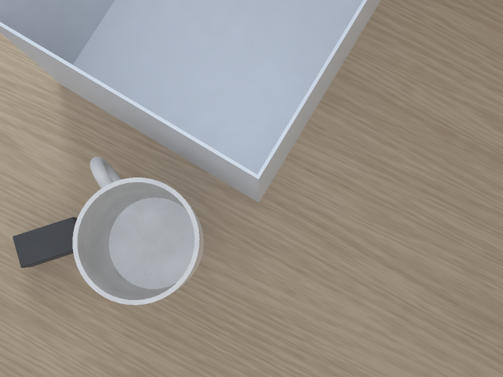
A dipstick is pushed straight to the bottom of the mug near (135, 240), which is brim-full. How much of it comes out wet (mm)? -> 72
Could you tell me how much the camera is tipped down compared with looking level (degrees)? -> 83
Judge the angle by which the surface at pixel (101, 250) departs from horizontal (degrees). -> 86
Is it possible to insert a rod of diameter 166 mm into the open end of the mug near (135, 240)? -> No.
